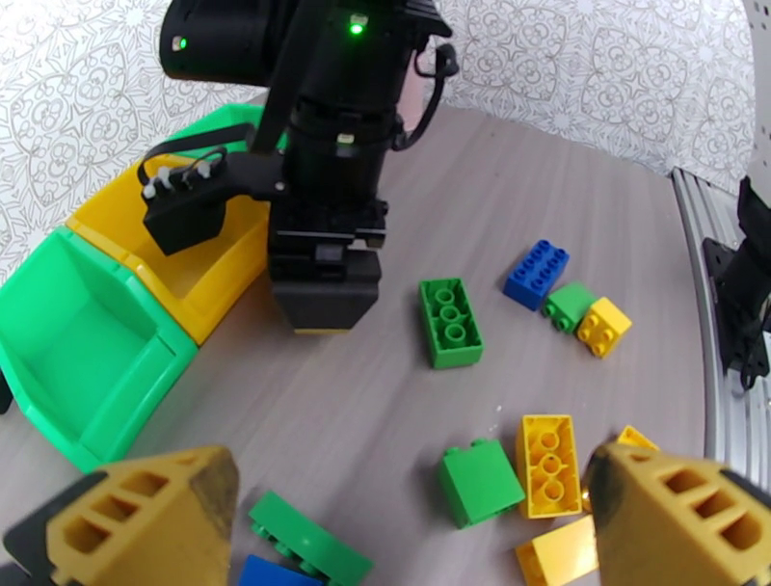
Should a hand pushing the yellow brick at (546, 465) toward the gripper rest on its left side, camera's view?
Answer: no
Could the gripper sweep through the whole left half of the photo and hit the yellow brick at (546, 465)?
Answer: no
